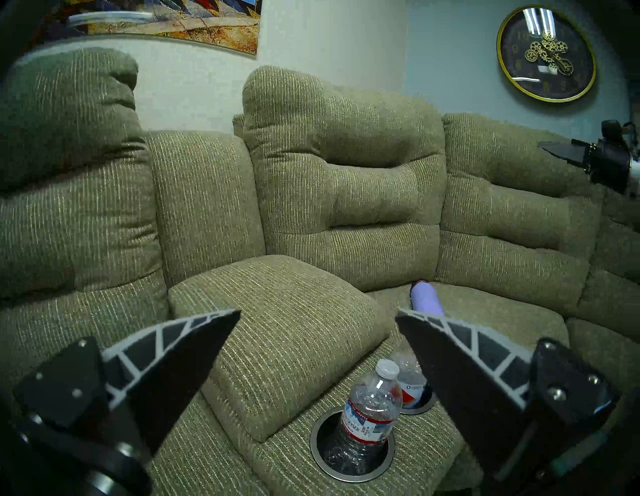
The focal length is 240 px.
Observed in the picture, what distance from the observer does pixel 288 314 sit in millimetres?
384

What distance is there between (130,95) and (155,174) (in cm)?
17.6

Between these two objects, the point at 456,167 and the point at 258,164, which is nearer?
the point at 258,164

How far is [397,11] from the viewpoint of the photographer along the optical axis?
126.9cm

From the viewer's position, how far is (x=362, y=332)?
0.40 m

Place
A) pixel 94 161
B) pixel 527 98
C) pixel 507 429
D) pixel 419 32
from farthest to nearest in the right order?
pixel 419 32 → pixel 527 98 → pixel 94 161 → pixel 507 429

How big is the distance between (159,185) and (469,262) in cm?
99.4

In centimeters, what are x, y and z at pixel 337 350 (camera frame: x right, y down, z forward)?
(2.9, 15.5, 35.6)

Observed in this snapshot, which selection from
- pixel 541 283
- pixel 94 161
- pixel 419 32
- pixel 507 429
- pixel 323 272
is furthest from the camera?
pixel 419 32

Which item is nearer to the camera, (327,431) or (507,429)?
(507,429)

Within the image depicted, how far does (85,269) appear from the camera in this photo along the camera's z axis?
34.4 cm

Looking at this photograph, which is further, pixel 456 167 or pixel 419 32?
pixel 419 32

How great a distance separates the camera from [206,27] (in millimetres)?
692

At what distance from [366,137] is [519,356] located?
77.3 cm

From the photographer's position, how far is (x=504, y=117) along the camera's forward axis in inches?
46.12

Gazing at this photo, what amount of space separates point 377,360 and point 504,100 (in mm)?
1555

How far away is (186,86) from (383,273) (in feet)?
2.98

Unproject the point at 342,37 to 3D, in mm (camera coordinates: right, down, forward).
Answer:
(122, -1056, 1087)

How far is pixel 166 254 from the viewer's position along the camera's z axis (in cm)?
53.2

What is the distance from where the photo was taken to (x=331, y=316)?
15.54 inches

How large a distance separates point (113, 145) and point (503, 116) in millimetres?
1702

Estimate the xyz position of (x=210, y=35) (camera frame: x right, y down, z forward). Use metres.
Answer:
(-0.377, -0.739, 0.713)

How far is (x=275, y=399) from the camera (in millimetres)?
282
